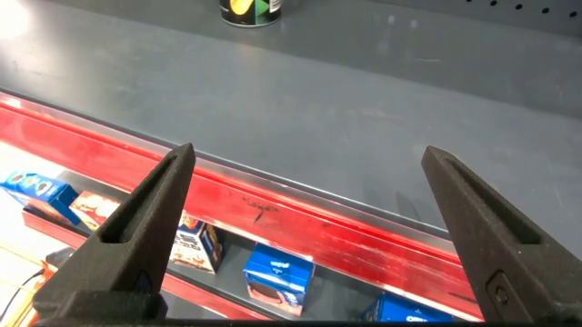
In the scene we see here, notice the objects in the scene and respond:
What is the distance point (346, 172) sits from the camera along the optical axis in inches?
7.24

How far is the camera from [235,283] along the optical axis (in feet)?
1.669

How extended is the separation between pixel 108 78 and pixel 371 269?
0.784ft

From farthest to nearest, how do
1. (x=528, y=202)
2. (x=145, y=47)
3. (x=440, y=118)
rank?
1. (x=145, y=47)
2. (x=440, y=118)
3. (x=528, y=202)

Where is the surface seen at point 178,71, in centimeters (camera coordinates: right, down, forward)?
(-9.0, -7.5, 24.2)

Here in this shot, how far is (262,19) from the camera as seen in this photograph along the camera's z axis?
29.5 cm

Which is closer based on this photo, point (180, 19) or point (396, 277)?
point (396, 277)

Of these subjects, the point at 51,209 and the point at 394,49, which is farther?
the point at 51,209

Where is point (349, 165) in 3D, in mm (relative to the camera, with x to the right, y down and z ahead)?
(38, 1, 187)

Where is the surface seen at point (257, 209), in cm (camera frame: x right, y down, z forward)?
(-1.9, 2.8, 18.1)

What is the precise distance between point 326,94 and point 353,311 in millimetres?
412

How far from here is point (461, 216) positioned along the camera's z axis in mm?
96

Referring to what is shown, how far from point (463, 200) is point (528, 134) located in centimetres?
16.1

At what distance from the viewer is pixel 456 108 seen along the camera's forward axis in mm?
222

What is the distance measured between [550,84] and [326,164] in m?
0.212

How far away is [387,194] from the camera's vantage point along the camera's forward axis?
0.175m

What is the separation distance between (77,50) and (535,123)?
1.216 feet

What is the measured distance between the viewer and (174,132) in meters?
0.200

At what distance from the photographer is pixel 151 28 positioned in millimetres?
282

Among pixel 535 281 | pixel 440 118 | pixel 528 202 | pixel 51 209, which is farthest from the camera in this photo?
pixel 51 209

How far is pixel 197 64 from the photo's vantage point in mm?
248

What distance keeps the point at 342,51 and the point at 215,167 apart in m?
0.163

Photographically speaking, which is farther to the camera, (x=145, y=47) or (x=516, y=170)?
(x=145, y=47)
